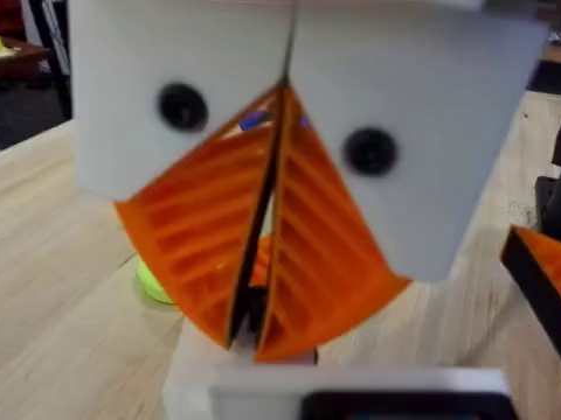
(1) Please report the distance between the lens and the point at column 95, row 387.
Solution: 0.314 m
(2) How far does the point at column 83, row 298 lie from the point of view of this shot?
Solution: 0.388 m
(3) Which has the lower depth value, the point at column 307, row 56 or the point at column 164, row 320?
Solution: the point at column 307, row 56
